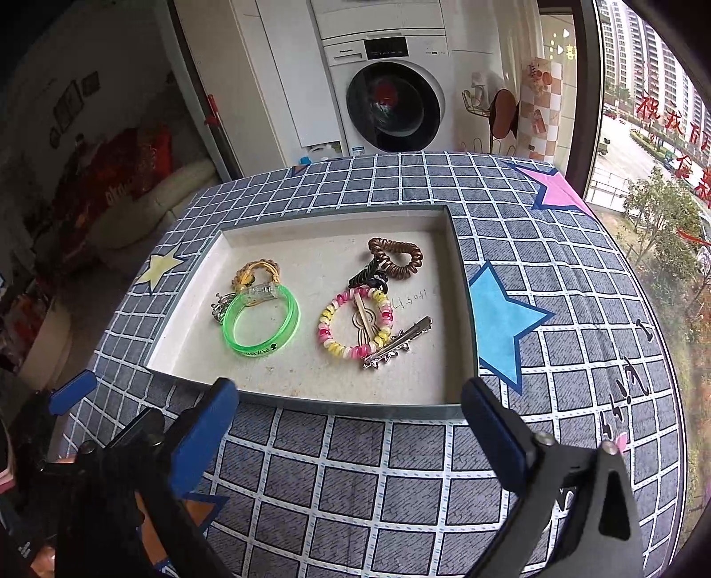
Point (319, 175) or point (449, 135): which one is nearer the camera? point (319, 175)
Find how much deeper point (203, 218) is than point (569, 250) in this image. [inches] 8.5
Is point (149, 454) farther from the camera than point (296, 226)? no
